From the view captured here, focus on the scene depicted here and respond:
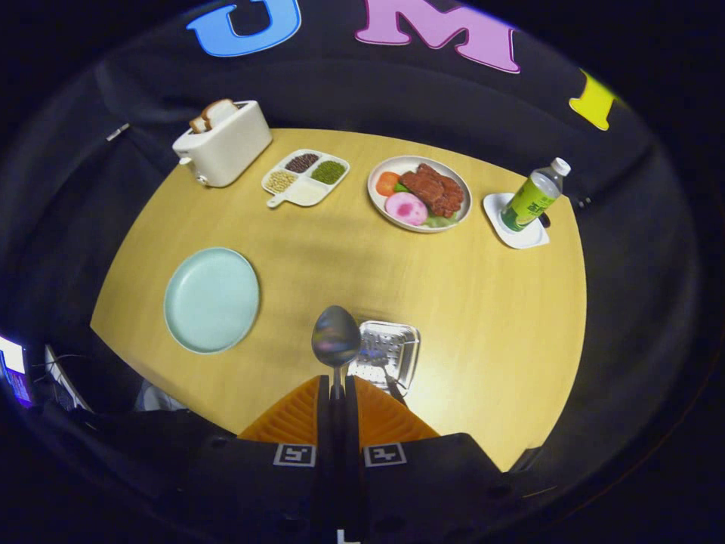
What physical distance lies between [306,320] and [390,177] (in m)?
0.355

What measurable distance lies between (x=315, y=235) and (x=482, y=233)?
311 millimetres

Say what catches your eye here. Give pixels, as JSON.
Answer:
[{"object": "wire cutlery holder", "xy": [388, 353]}, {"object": "spoon", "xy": [335, 338]}]

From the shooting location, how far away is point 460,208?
42.0 centimetres

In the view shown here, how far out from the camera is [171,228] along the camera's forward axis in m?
0.457

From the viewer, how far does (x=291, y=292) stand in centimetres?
38.6

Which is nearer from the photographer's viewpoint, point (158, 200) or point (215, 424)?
point (215, 424)

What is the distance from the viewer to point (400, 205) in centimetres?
43.6

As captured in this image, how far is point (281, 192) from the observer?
457mm

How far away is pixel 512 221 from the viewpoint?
39.5 centimetres

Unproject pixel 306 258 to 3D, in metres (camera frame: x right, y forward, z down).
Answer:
(-0.094, 0.410, -0.026)

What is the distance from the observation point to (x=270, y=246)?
421mm

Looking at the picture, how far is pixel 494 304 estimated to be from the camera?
0.372 meters

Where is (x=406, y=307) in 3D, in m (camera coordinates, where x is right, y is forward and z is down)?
(0.069, 0.373, 0.061)

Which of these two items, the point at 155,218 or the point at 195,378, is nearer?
the point at 195,378

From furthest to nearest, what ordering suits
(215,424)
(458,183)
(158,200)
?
(158,200) → (458,183) → (215,424)

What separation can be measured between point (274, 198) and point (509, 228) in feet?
1.516

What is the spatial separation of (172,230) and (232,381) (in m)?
0.421
